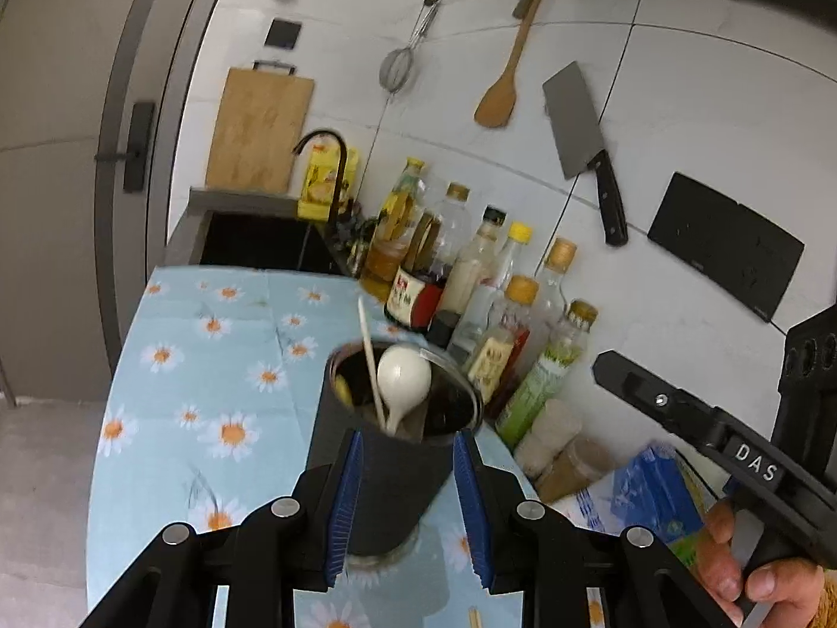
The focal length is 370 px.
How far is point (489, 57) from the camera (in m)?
0.547
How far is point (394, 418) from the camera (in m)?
0.267
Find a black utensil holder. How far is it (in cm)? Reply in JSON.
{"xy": [394, 463], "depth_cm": 20.0}
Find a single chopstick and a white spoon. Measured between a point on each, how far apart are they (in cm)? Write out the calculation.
Single chopstick: pixel (372, 362), depth ≈ 25.9 cm
White spoon: pixel (404, 377), depth ≈ 26.5 cm
Offset across the image ≈ 2.6 cm
Depth offset = 26.5 − 25.9 = 0.6 cm
Straight-line distance = √(offset across the image² + depth offset²) = √(2.6² + 0.6²) = 2.7 cm
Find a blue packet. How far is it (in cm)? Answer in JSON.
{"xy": [648, 497], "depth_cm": 28.8}
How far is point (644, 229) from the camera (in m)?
0.342
